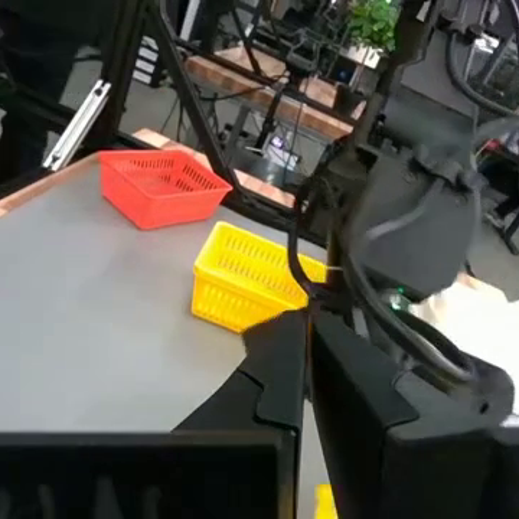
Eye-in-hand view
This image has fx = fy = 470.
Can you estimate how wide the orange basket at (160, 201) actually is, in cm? 17.1 centimeters
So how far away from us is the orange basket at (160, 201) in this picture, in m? 0.561 meters
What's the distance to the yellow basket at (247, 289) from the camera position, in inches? 18.2 inches
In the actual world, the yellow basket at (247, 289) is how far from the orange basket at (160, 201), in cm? 17.6 centimeters
